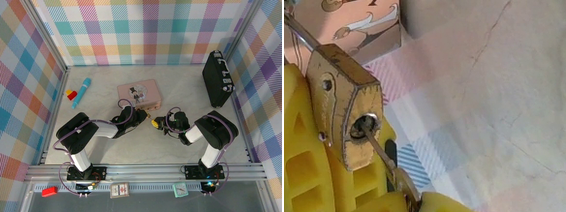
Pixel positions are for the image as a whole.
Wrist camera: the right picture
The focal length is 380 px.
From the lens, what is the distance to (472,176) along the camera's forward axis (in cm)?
29.2

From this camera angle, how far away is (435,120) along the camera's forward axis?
1.046 ft

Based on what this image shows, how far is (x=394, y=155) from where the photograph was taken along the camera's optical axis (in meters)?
0.149

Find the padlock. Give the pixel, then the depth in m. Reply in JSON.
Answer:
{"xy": [346, 113], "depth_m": 0.102}

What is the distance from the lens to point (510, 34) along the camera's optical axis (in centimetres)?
11.5

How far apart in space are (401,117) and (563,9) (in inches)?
20.69

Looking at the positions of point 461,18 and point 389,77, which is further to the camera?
point 389,77

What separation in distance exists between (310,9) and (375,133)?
8.4 cm

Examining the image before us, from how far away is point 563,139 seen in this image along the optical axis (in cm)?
12.0

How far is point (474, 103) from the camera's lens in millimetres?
190

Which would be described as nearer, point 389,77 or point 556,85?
point 556,85

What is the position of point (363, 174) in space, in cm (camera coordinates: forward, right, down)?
(13.8, -2.2, 2.4)

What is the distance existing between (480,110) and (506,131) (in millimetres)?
23

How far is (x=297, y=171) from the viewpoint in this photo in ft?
0.390

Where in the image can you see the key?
[388,162]

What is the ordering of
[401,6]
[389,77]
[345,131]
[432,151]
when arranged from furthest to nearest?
[389,77] → [432,151] → [401,6] → [345,131]

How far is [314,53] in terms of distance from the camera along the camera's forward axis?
115mm

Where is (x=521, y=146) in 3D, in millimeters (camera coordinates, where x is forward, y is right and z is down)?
(158, 39, 16)

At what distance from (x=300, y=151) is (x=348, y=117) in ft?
0.086
